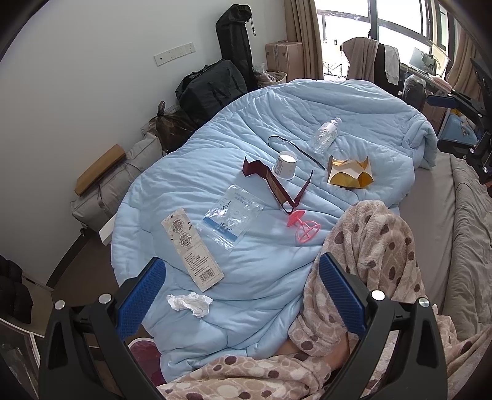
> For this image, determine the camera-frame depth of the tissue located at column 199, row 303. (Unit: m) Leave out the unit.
0.338
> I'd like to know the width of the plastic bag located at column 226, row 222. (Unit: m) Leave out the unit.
0.094
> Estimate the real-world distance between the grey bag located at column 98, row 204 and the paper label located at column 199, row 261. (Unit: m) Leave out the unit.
0.841
